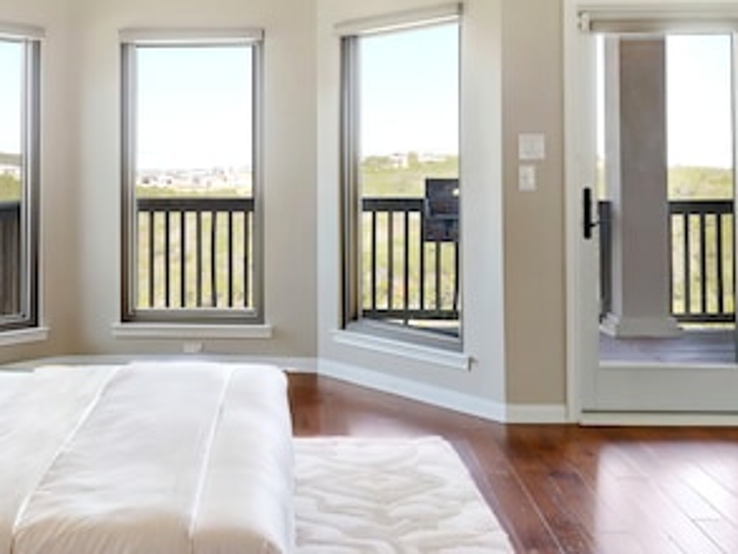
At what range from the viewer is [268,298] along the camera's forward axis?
5.18m

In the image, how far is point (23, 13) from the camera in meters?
4.64

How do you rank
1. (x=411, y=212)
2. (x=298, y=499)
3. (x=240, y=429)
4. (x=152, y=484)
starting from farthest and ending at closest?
1. (x=411, y=212)
2. (x=298, y=499)
3. (x=240, y=429)
4. (x=152, y=484)

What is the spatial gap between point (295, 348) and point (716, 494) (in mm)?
2476

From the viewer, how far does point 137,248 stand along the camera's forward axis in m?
5.13

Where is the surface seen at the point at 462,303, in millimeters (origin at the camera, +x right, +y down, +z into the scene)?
(485, 123, 4661)

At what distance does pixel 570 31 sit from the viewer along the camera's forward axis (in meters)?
4.17

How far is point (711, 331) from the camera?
451 centimetres

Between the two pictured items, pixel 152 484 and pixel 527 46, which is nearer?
pixel 152 484

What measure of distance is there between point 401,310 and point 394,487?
1725 millimetres

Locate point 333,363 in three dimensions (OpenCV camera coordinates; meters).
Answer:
(-0.22, 0.50, 5.16)

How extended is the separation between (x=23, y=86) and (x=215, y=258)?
1549 millimetres

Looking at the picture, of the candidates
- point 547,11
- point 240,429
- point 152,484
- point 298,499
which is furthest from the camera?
point 547,11

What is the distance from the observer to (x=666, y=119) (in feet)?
14.3

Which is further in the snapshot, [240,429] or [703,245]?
[703,245]

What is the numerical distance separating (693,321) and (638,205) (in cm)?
65

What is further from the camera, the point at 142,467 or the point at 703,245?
the point at 703,245

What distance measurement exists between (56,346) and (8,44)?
71.9 inches

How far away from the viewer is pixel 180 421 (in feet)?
8.30

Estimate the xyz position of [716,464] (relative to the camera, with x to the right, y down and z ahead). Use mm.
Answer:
(1465, 772, 3919)

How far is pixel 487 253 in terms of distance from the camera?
4.44m

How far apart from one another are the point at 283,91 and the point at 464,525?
2.83m

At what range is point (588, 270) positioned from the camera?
14.2 feet
